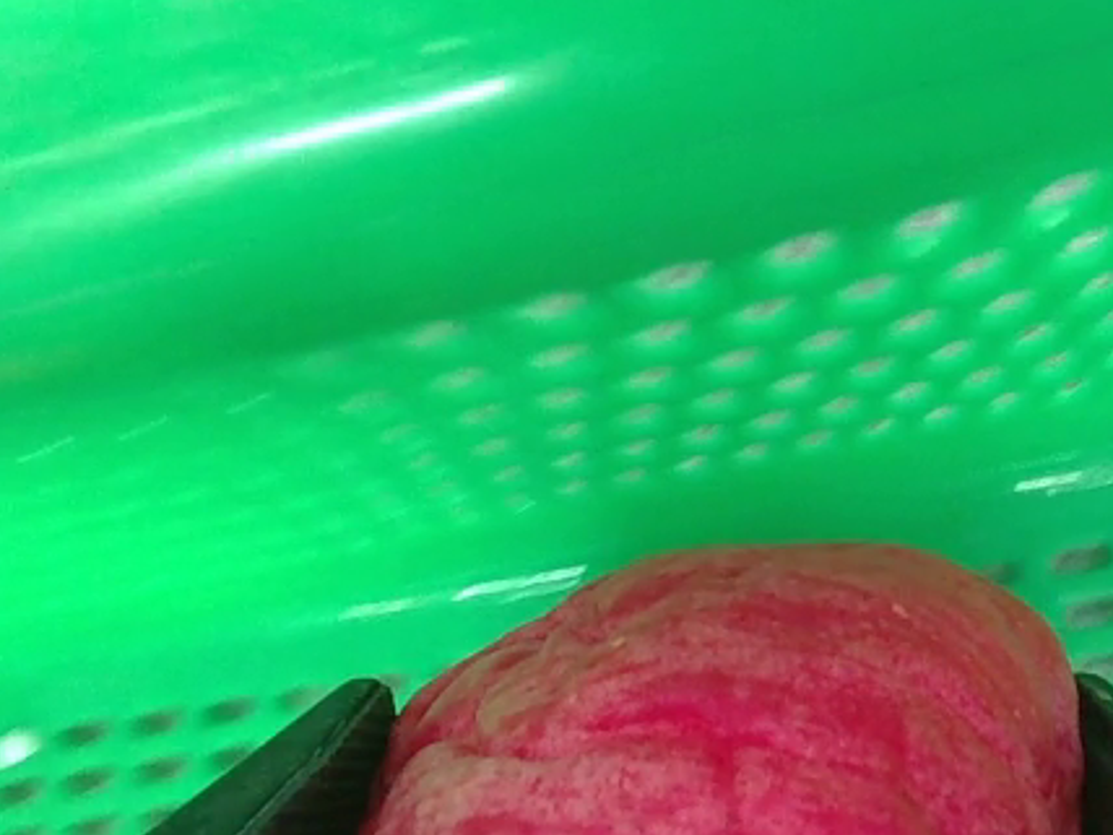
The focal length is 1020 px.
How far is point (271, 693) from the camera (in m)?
0.140
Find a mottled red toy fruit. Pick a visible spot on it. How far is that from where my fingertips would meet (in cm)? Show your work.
Where the fingertips would meet: at (723, 735), depth ≈ 9.5 cm
Mottled red toy fruit: at (776, 766), depth ≈ 7.3 cm
Forward = object depth - fingertip depth = 7.3 - 9.5 = -2.2 cm
Right of the fingertips ≈ 0.3 cm
Down from the fingertips ≈ -0.6 cm
Straight-line distance = √(forward² + right² + down²) = √((-2.2)² + 0.3² + (-0.6)²) = 2.3 cm
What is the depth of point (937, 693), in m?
0.080
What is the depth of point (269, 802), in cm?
7.0
